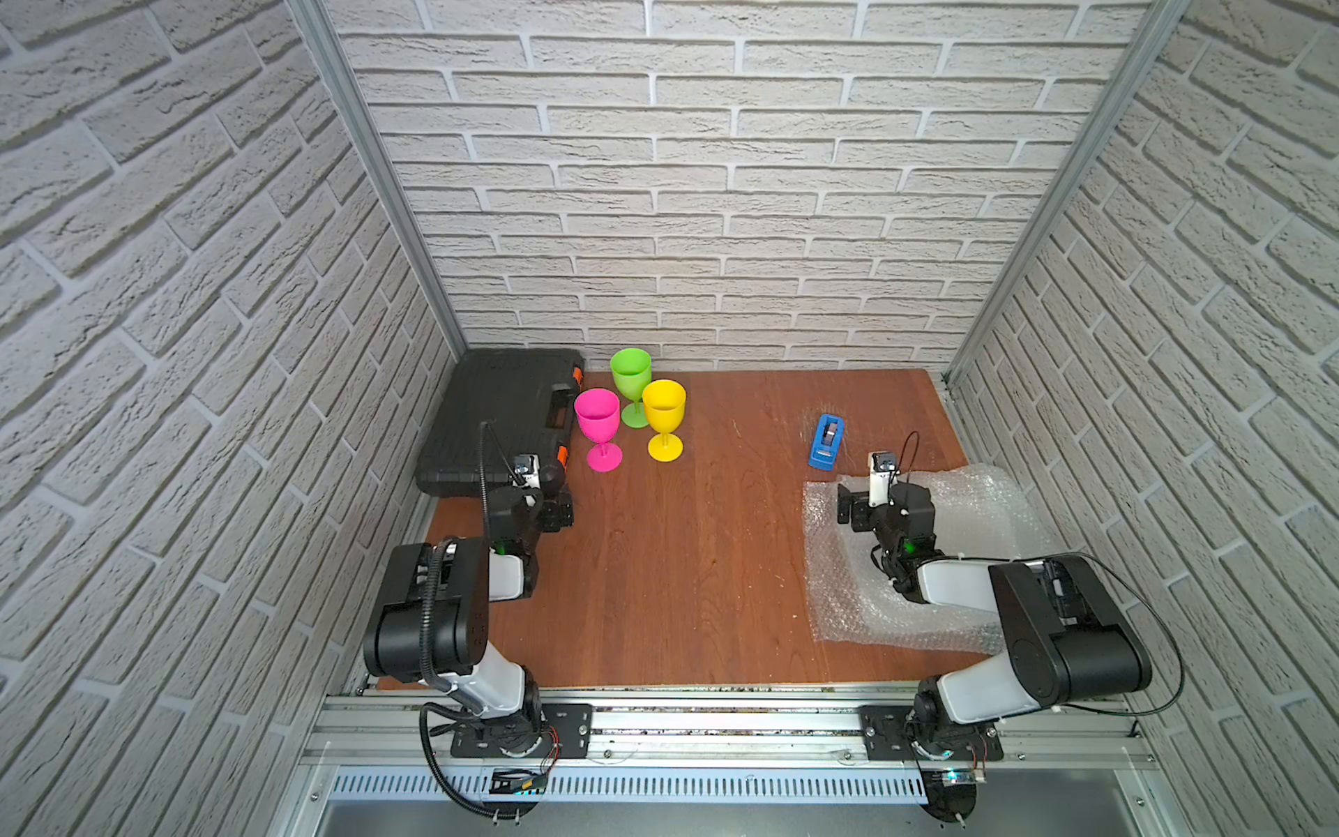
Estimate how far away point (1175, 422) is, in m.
0.69
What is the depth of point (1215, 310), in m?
0.64
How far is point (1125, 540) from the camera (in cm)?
77.8
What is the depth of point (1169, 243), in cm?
70.7
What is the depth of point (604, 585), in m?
0.90
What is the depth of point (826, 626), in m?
0.85
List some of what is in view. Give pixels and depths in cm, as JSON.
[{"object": "yellow plastic wine glass", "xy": [664, 399], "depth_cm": 100.1}, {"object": "black plastic tool case", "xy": [482, 380], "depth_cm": 111.5}, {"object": "pink plastic wine glass", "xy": [599, 414], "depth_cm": 94.1}, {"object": "green plastic wine glass", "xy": [631, 367], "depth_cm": 104.9}]
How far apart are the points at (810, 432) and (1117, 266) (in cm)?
58.0
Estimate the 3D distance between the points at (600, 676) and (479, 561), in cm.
40.8
